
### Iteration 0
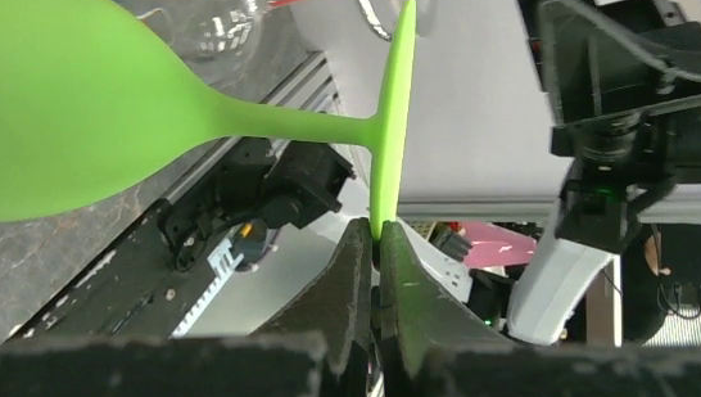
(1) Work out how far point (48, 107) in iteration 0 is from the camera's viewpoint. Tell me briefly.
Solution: About 139 mm.
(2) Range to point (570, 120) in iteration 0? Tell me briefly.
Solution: The camera is 309 mm from point (570, 120) in iteration 0.

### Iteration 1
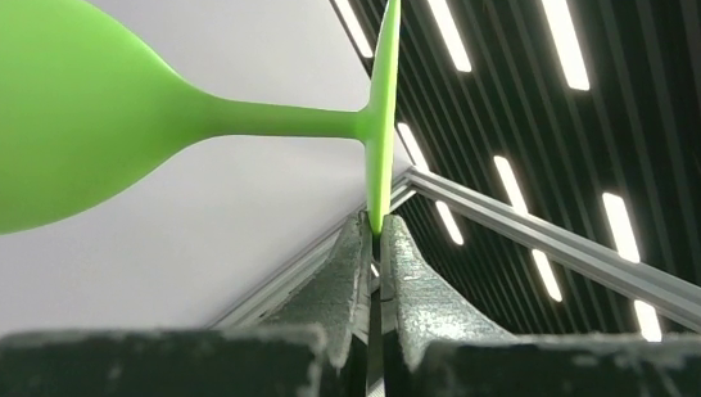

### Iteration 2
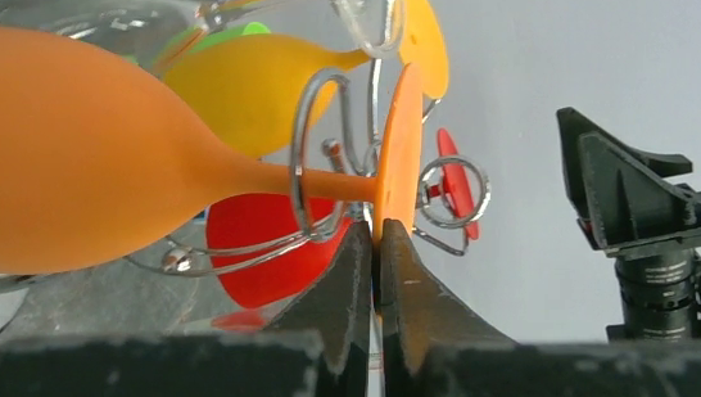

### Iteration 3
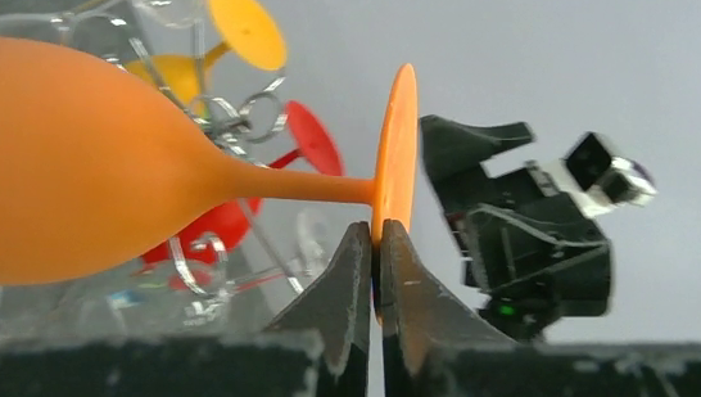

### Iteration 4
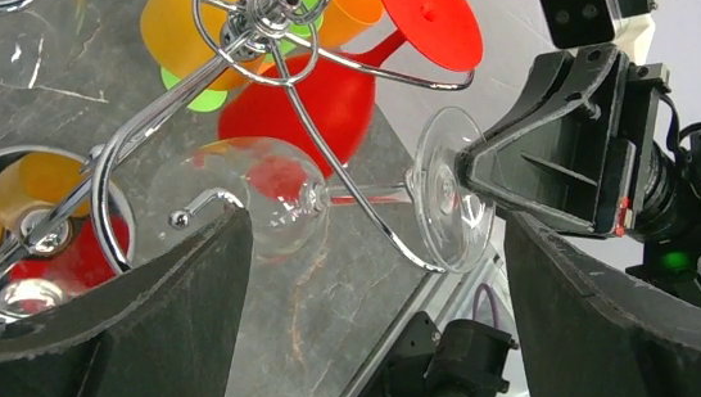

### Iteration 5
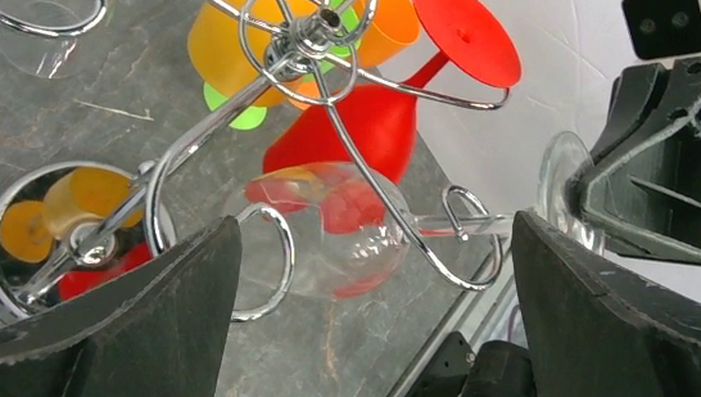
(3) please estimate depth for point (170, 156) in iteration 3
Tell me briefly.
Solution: Close to 162 mm.
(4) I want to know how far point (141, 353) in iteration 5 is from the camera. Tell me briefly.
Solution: Around 89 mm.
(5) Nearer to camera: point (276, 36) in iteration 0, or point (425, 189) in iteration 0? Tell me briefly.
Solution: That's point (276, 36) in iteration 0.
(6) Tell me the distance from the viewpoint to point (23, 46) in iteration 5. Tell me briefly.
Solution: Looks like 484 mm.
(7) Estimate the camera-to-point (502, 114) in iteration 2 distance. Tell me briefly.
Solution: It's 732 mm away.
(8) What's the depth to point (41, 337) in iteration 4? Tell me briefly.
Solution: Looks like 75 mm.
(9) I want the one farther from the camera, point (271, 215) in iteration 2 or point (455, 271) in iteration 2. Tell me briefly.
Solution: Point (455, 271) in iteration 2.
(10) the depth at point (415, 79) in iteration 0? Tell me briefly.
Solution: 810 mm or so.
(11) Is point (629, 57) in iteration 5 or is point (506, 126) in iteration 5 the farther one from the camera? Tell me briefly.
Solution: I think point (506, 126) in iteration 5.
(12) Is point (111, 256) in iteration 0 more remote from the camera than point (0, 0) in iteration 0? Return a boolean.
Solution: true
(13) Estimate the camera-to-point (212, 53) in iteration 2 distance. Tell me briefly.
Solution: Looks like 355 mm.
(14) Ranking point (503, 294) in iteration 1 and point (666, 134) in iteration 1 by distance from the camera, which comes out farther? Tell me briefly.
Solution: point (503, 294) in iteration 1
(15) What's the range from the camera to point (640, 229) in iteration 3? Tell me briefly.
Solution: Looks like 777 mm.
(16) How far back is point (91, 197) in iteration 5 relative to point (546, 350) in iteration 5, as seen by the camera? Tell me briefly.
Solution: Point (91, 197) in iteration 5 is farther by 341 mm.
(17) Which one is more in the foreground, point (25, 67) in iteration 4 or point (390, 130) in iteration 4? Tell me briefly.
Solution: Point (25, 67) in iteration 4 is nearer.
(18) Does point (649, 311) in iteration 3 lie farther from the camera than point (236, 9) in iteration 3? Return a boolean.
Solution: true
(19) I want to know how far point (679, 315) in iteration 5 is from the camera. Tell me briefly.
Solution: Roughly 80 mm from the viewpoint.
